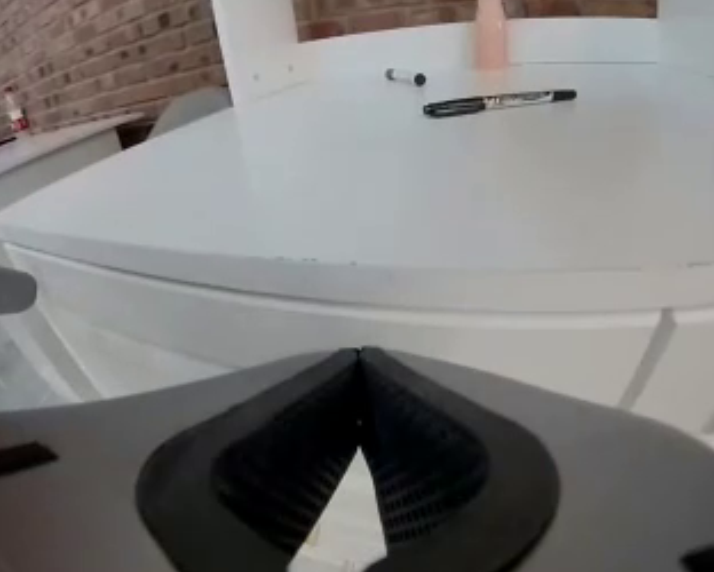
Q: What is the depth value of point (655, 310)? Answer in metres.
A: The camera is 0.09 metres from point (655, 310).
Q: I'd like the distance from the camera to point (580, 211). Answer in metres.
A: About 0.11 metres from the camera.
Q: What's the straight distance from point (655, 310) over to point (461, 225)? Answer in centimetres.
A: About 7 centimetres, straight-line.
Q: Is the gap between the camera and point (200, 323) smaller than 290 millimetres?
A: yes
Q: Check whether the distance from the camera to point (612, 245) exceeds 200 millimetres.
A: no
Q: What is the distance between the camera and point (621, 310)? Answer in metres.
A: It's 0.09 metres away.
